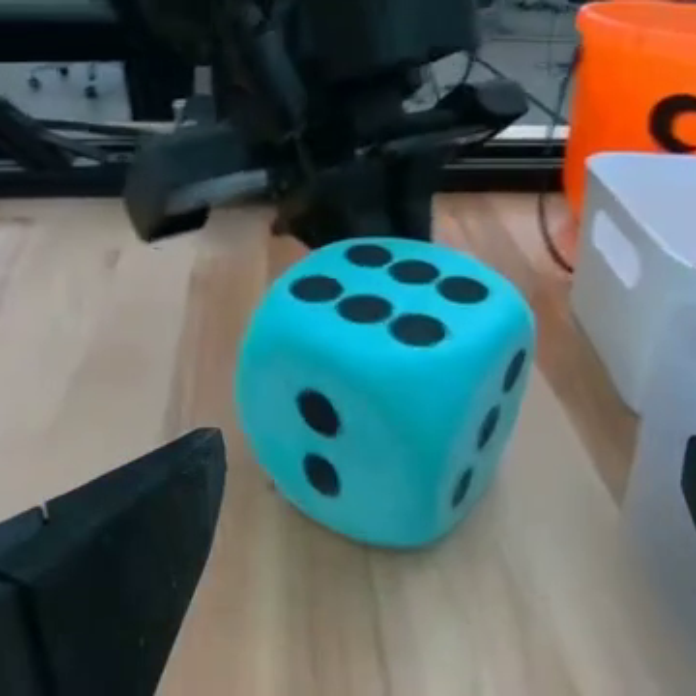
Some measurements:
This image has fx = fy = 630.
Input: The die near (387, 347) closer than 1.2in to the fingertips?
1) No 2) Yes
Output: 1) No
